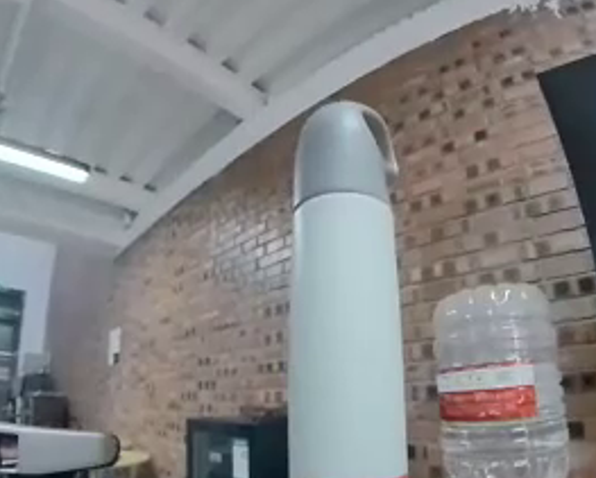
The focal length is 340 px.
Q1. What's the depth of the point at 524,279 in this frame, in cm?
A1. 92.5 centimeters from the camera.

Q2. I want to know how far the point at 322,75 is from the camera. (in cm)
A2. 209.5 centimeters, roughly.

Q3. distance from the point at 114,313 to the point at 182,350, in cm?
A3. It's about 165.7 centimeters.

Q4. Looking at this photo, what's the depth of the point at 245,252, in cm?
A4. About 201.5 centimeters from the camera.

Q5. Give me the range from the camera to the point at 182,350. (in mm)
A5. I'd estimate 2227 millimeters.

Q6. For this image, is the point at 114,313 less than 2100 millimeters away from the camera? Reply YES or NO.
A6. NO

